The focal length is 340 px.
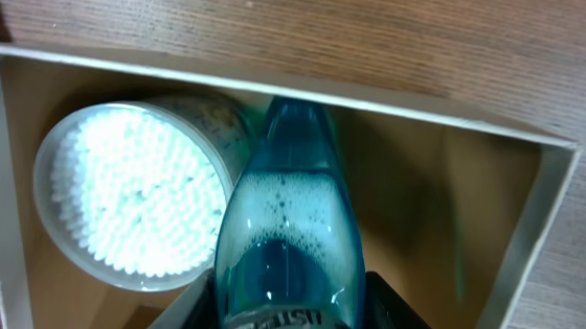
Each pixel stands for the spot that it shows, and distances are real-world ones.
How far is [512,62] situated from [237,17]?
6.10 inches

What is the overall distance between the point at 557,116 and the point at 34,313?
0.278 m

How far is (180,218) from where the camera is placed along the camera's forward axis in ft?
0.458

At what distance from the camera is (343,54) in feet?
0.623

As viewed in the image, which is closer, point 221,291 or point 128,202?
point 221,291

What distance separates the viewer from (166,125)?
128 mm

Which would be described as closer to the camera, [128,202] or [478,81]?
[128,202]

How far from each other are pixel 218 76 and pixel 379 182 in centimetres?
14.1

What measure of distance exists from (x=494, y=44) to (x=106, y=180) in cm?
20.4

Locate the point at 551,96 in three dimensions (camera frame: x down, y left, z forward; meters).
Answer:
(-0.039, -0.147, 0.188)

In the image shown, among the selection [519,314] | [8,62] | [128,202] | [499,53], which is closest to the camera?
[8,62]

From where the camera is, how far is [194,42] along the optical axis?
19.4 cm

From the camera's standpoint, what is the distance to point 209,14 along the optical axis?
189 mm

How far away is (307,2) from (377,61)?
5.0 cm

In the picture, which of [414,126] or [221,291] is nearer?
[221,291]

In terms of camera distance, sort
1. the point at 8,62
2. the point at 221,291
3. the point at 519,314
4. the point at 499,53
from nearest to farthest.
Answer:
the point at 221,291, the point at 8,62, the point at 499,53, the point at 519,314

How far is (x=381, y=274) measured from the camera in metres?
0.231

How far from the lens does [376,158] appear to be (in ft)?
0.676

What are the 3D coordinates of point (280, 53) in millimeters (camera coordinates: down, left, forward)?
(-63, 7, 192)

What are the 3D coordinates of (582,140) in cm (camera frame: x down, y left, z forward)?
(-1.4, -17.0, 19.4)

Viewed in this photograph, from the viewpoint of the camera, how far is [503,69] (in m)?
0.186

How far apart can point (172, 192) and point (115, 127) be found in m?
0.032

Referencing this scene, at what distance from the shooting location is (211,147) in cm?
13.1
